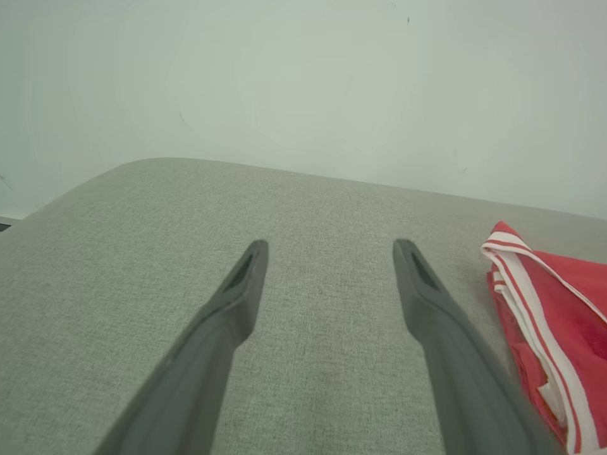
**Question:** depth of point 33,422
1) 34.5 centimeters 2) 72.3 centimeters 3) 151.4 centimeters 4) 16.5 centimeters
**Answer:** 4

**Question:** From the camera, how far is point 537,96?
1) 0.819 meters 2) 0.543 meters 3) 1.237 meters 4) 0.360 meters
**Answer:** 2

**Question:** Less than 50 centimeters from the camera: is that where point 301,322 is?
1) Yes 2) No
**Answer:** 1

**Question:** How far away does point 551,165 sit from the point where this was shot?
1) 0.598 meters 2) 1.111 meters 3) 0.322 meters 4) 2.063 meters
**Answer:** 1

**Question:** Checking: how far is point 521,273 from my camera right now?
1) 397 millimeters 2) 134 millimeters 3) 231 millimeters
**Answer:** 3

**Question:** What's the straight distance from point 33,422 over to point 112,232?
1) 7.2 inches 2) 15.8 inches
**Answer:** 1

